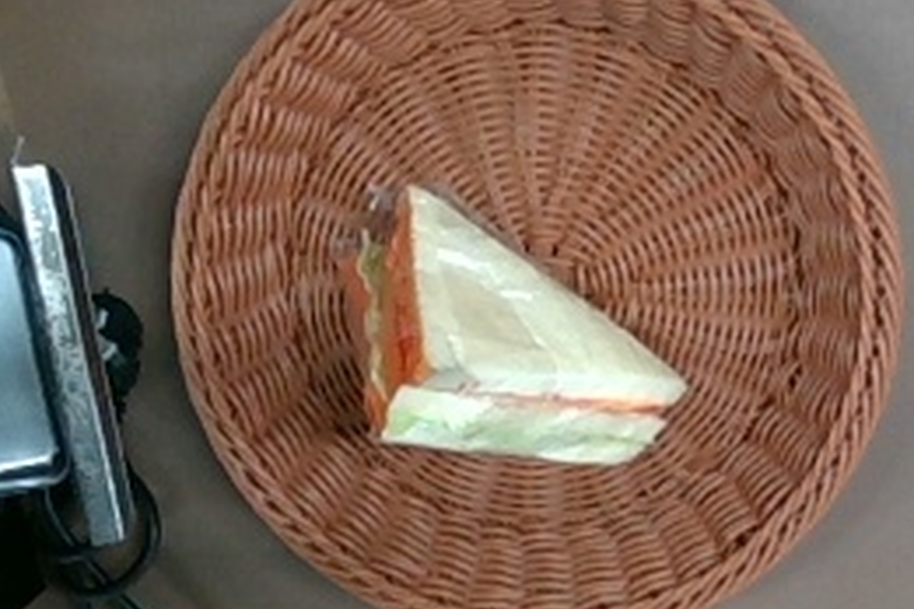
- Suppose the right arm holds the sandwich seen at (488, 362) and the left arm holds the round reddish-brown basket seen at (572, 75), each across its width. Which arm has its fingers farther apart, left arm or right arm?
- left arm
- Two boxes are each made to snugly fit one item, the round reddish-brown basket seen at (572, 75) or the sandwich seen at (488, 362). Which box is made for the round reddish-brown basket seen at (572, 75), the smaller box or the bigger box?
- the bigger box
